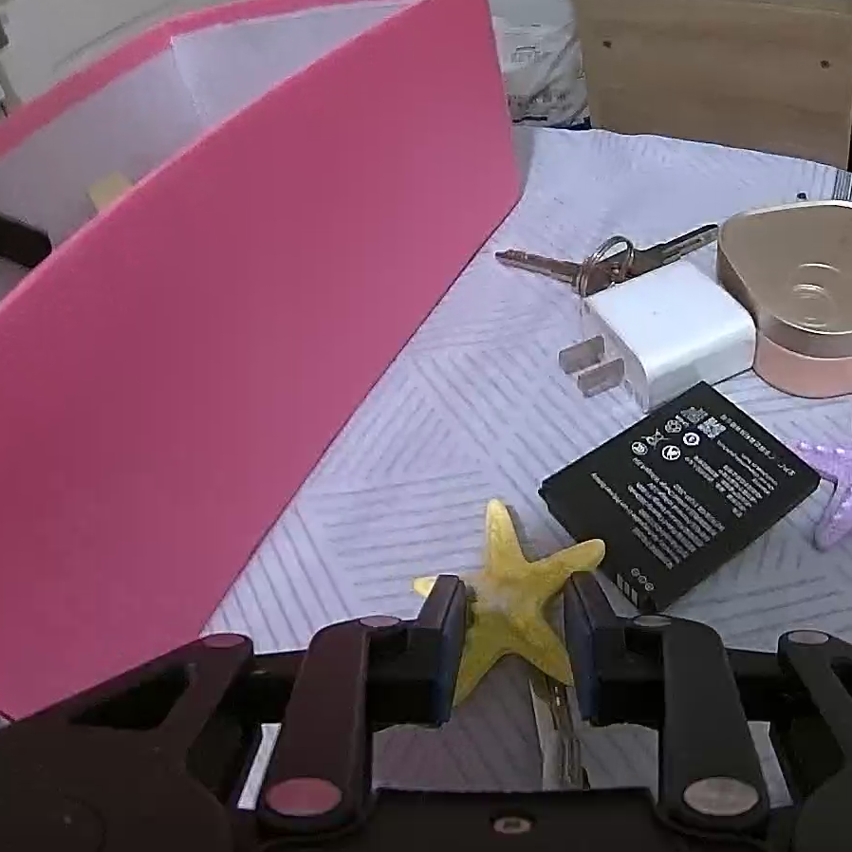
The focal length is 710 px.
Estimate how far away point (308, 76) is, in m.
0.168
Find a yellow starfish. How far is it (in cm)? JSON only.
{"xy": [511, 587], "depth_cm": 14.0}
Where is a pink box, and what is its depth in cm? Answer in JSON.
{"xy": [37, 472], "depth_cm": 12.5}
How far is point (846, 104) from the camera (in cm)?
88.7
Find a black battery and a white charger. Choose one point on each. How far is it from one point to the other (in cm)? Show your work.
Black battery: at (680, 493), depth ~ 18.0 cm
White charger: at (664, 330), depth ~ 20.2 cm
Difference in the image plane ~ 4.5 cm
Depth difference = 20.2 - 18.0 = 2.2 cm
Straight-line distance = sqrt(difference in the image plane**2 + depth difference**2) = sqrt(4.5**2 + 2.2**2) = 5.0 cm
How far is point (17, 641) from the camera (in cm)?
12.5
